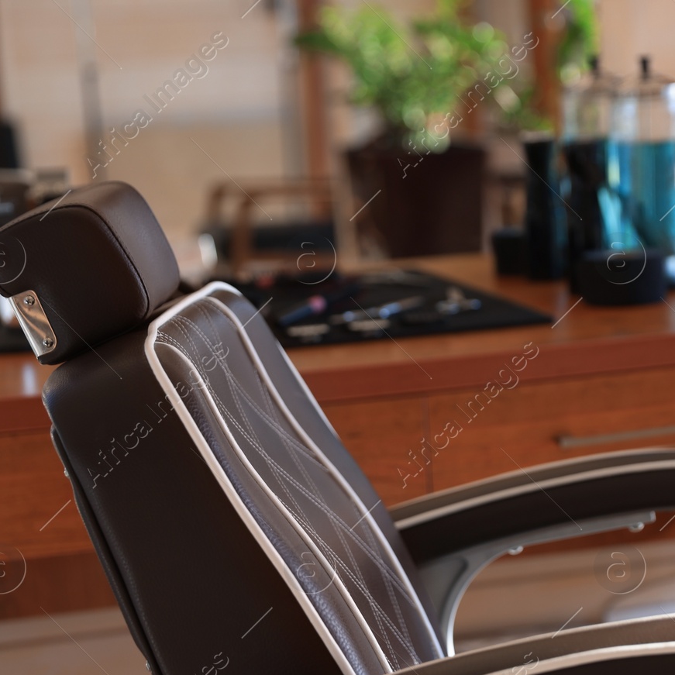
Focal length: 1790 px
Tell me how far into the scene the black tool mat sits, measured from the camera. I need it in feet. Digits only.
7

